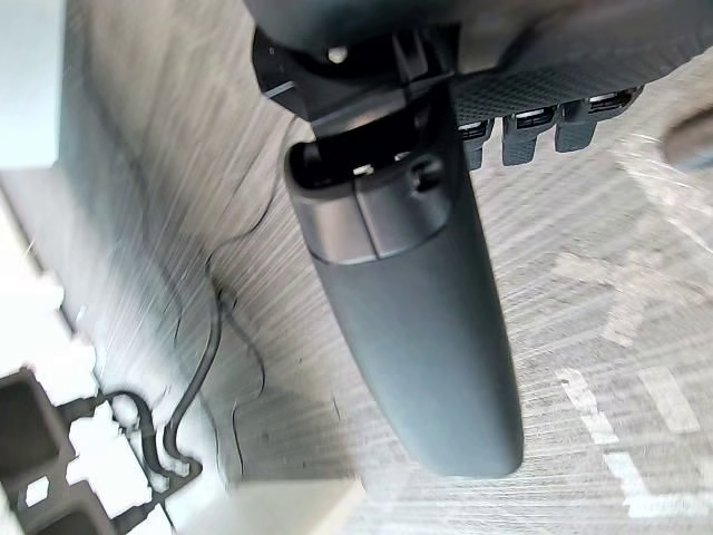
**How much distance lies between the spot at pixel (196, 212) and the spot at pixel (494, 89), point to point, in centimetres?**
approximately 93.3 cm

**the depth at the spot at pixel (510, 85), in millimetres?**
approximately 62 mm

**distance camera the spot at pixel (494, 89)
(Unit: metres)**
approximately 0.063 m

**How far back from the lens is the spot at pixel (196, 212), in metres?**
approximately 0.867 m

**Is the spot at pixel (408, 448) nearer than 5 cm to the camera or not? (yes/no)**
no

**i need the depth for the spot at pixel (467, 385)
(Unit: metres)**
approximately 0.067 m

